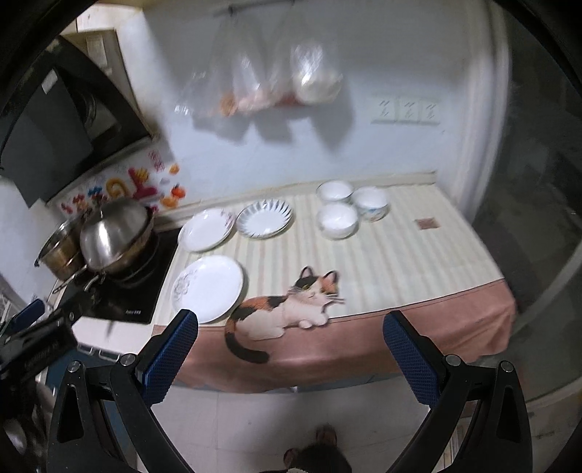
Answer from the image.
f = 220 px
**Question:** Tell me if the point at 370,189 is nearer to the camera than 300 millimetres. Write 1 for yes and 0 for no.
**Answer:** 0

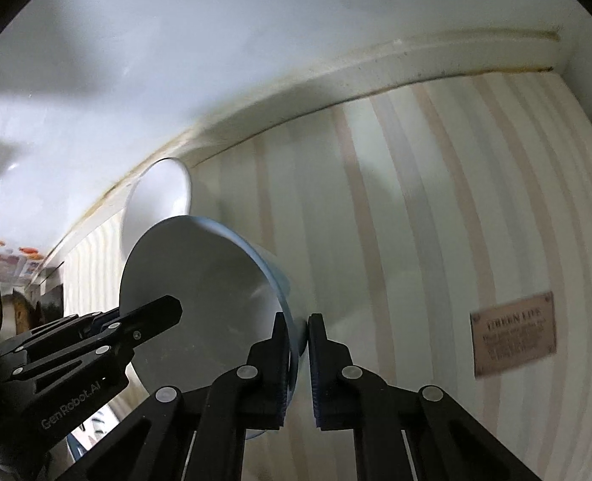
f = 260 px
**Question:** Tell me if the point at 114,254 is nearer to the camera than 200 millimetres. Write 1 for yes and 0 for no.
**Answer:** 0

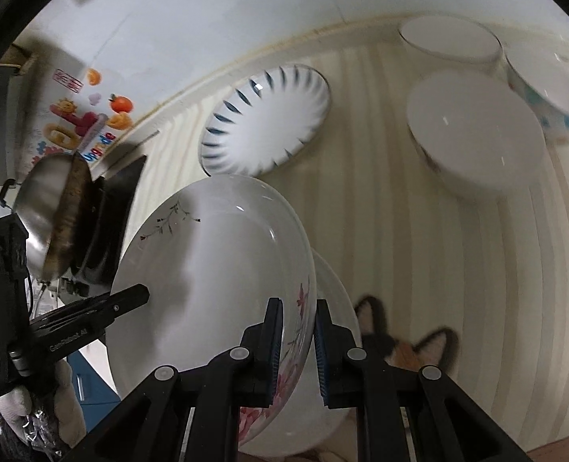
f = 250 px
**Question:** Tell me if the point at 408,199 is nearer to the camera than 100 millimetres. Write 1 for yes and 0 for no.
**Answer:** 0

